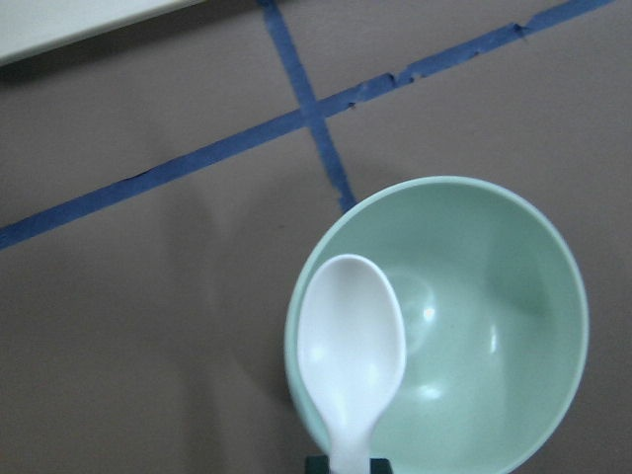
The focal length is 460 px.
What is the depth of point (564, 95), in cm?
26.1
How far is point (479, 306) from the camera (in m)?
0.242
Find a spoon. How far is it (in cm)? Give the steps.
Position in the image: (352, 343)
Edge pixels: (298, 363), (404, 363)
Apparent span = 404 - 298 = 106 px
True span ≈ 3.6 cm
Distance = focal length × true span / apparent span = 460 × 3.6 / 106 = 15.6 cm
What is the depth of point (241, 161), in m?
0.240
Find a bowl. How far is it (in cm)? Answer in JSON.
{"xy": [484, 276], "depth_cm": 23.8}
